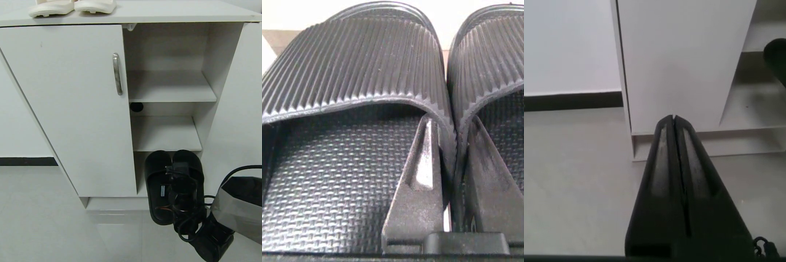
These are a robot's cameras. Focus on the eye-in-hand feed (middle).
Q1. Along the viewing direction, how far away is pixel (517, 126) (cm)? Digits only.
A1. 12.1

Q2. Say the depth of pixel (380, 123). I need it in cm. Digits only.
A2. 12.8

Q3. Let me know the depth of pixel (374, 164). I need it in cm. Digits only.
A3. 11.7

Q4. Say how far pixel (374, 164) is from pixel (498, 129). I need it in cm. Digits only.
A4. 6.7

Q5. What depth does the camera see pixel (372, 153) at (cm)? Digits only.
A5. 12.2

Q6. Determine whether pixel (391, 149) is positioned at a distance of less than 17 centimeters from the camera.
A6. yes

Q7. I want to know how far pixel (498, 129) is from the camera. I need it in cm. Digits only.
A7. 12.1

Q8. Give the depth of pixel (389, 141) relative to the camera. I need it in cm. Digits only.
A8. 12.4

